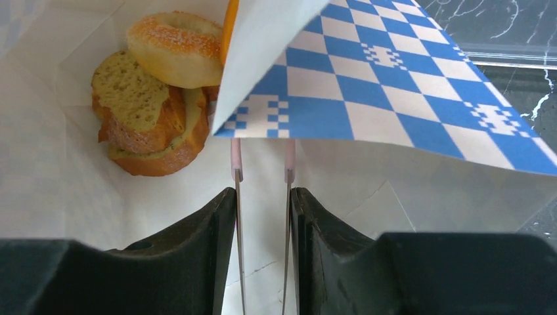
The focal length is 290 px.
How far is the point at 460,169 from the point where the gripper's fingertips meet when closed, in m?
0.144

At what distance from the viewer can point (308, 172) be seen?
203mm

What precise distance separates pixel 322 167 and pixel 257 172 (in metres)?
0.047

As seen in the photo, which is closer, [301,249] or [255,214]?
[301,249]

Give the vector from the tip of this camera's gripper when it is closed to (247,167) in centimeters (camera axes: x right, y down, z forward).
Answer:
(-1.4, -1.2, 4.9)

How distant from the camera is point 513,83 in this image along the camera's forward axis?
0.632ft

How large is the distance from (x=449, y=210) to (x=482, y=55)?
11.3cm

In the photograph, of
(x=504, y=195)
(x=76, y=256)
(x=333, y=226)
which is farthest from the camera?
(x=504, y=195)

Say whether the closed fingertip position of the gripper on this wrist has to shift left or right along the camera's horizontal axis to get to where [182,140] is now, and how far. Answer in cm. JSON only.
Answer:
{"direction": "left", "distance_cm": 5.7}

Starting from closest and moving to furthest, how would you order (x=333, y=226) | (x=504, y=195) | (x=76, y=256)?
(x=76, y=256)
(x=333, y=226)
(x=504, y=195)

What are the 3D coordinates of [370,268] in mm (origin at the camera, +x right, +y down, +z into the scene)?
(14, 16, 43)

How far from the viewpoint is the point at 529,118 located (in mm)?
187

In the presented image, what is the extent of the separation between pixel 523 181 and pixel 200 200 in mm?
218

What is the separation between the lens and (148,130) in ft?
0.586

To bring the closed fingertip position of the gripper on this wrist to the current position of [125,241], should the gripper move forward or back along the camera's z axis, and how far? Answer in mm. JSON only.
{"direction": "forward", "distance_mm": 52}

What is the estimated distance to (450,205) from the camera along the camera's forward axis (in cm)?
19.6

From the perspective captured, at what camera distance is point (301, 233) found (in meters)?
0.102

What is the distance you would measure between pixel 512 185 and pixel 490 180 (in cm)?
1.2

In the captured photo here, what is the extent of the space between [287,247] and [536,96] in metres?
0.194

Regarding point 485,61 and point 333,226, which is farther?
point 485,61

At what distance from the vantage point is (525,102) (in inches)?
7.45

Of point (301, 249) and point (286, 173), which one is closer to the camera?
point (301, 249)

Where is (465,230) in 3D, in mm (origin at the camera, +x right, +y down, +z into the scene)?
(126, 47, 191)

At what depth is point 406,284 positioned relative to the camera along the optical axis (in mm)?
32

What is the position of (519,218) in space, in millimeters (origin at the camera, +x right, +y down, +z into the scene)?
(157, 38, 183)

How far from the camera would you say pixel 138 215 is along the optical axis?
0.209 metres

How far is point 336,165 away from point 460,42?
0.129m
